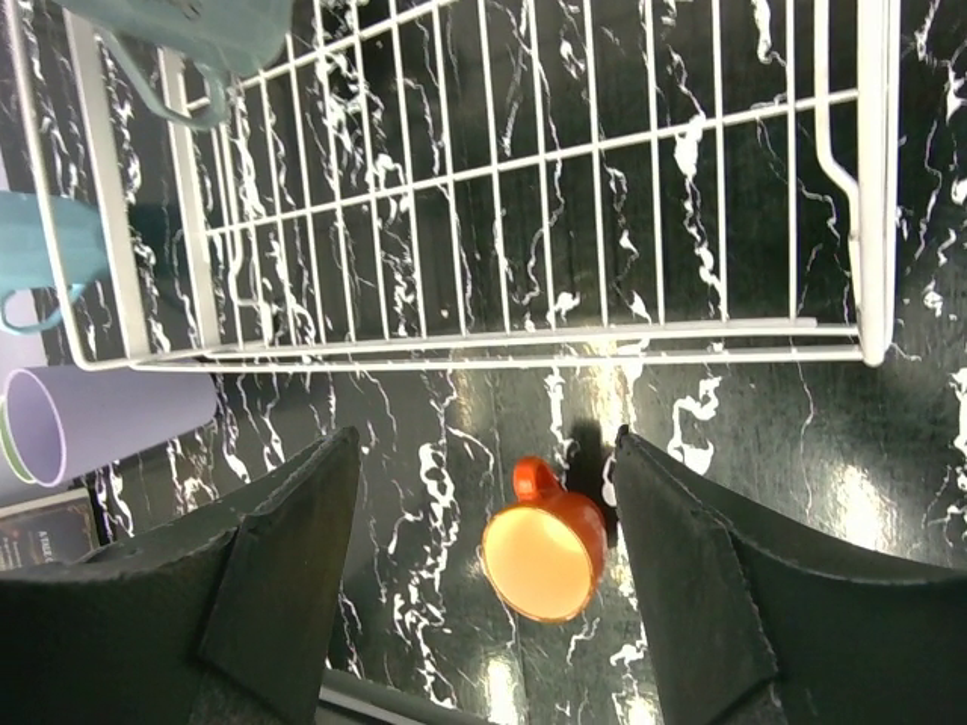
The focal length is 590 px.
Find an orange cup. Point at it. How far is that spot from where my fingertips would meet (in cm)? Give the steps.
Where the fingertips would meet: pixel (482, 446), depth ≈ 14.9 cm
Orange cup: pixel (546, 544), depth ≈ 30.0 cm
Forward = object depth − fingertip depth = 30.0 − 14.9 = 15.1 cm
Right of the fingertips ≈ 3.1 cm
Down from the fingertips ≈ 7.0 cm
Total distance = √(forward² + right² + down²) = √(15.1² + 3.1² + 7.0²) = 16.9 cm
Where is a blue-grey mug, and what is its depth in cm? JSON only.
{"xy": [24, 260], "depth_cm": 46.8}
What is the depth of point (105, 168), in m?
0.355
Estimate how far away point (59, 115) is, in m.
0.564
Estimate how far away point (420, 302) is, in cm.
38.1
